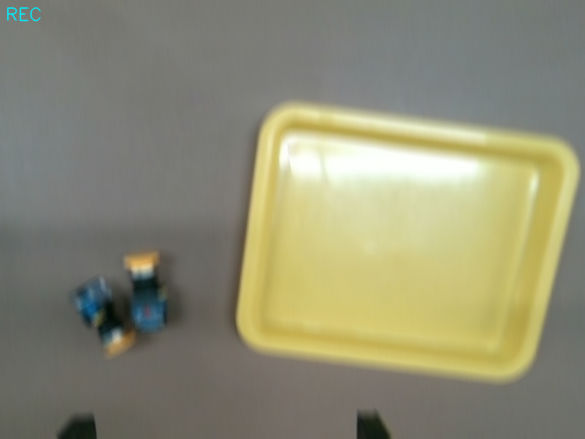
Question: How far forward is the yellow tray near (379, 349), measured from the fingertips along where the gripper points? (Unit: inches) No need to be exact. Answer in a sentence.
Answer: Along where the gripper points, the separation between its tips and the yellow tray near (379, 349) is 13 inches.

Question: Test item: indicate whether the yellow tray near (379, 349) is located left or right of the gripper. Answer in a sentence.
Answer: The lateral correction needed for the yellow tray near (379, 349) is to the right.

